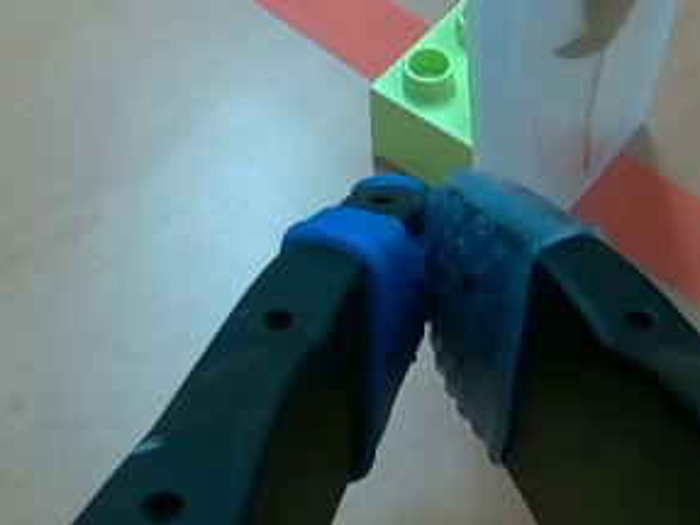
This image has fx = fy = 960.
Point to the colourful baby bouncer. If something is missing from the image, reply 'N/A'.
N/A
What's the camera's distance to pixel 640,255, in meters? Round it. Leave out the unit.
0.17
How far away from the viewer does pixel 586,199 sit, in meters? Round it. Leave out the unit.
0.18
